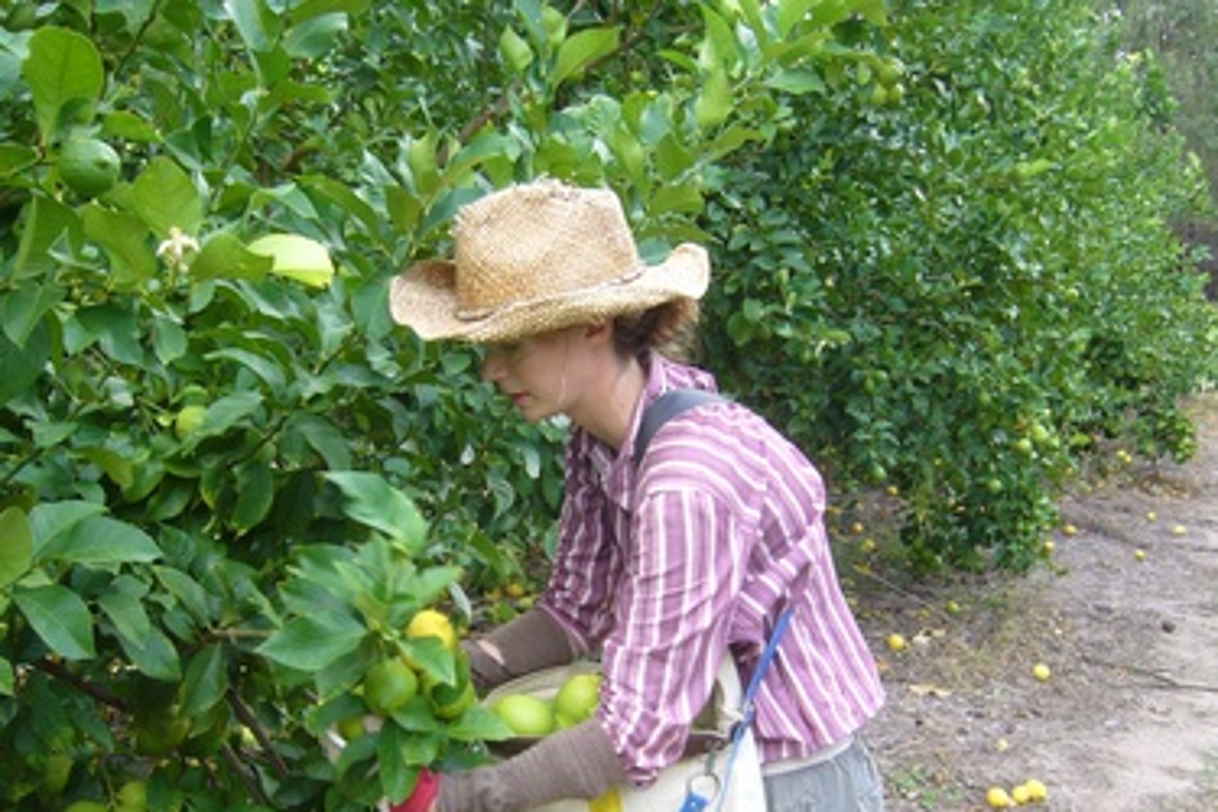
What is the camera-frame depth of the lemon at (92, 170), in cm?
145.0
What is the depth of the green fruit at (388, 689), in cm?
165.0
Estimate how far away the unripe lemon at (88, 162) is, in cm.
145.0
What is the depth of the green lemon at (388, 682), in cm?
165.0
